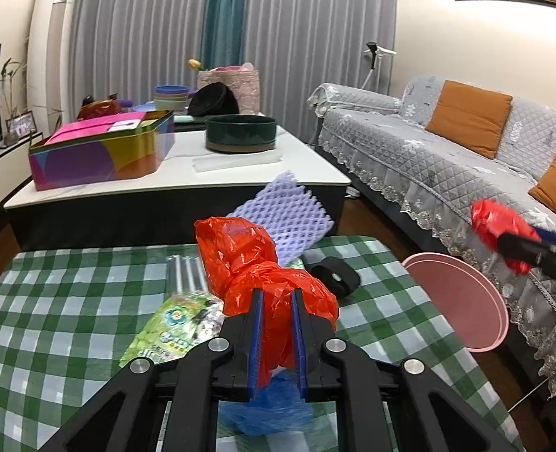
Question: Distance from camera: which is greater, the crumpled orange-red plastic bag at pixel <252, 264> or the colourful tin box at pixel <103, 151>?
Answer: The colourful tin box is more distant.

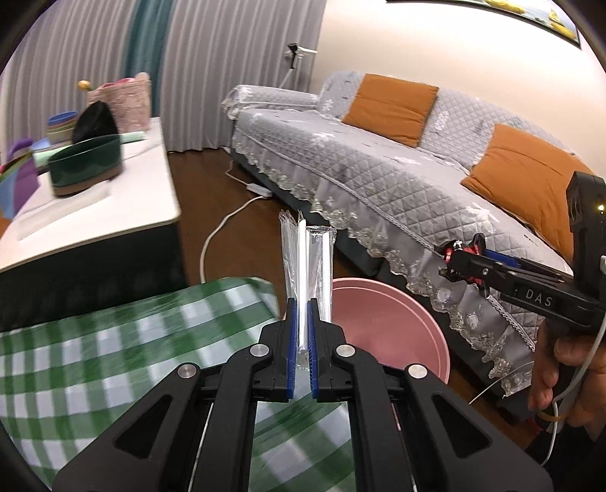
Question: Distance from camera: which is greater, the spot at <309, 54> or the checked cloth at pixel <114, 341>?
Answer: The spot at <309, 54> is more distant.

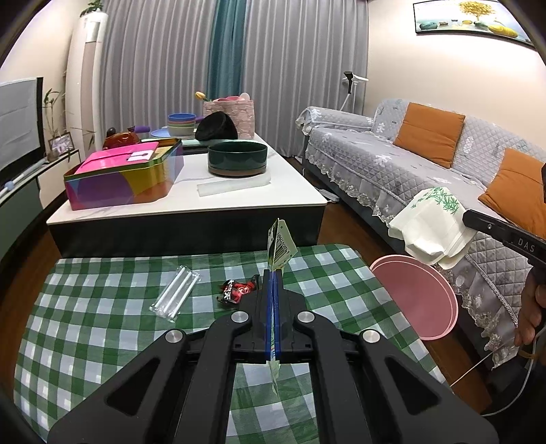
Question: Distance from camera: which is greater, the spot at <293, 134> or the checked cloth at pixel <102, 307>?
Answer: The spot at <293, 134> is more distant.

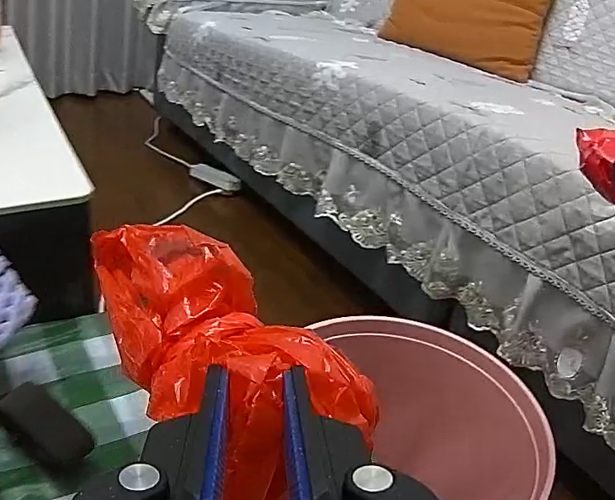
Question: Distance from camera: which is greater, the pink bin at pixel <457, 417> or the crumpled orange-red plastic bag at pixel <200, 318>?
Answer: The pink bin is more distant.

